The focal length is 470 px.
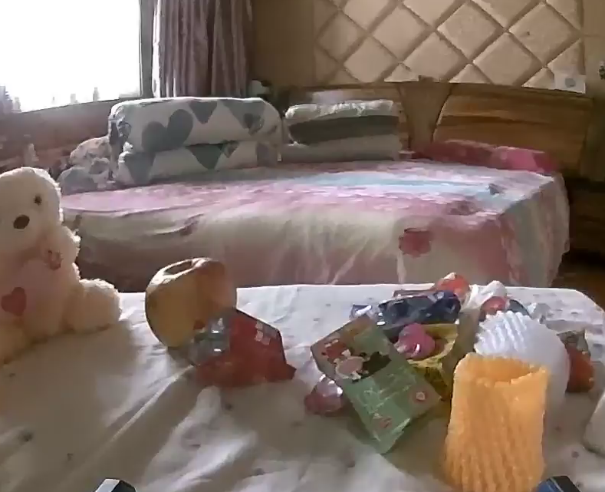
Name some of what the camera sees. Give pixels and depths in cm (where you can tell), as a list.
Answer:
- apple (185, 301): 43.4 cm
- white teddy bear (24, 266): 45.1 cm
- orange foam net sleeve (496, 427)

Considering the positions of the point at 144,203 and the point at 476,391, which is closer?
the point at 476,391

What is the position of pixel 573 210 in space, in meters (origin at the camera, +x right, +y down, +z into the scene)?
(1.434, -0.250, 2.248)

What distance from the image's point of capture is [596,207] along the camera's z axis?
85.62 inches

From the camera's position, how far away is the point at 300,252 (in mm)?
957

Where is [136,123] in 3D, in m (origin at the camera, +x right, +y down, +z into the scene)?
(-0.647, -0.499, 1.746)

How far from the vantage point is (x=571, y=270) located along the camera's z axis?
219.1cm

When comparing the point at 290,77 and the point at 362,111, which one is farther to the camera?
the point at 290,77

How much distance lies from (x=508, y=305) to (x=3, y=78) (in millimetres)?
2926

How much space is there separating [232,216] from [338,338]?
0.822 metres

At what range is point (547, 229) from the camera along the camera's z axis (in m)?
1.473

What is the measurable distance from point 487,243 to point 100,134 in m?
2.487

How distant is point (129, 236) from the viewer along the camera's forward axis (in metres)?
1.278

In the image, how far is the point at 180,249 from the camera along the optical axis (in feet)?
3.778

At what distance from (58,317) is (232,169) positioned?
60.25 inches

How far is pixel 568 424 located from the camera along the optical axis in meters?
0.286

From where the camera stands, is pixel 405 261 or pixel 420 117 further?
pixel 420 117

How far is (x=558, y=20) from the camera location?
2286 mm
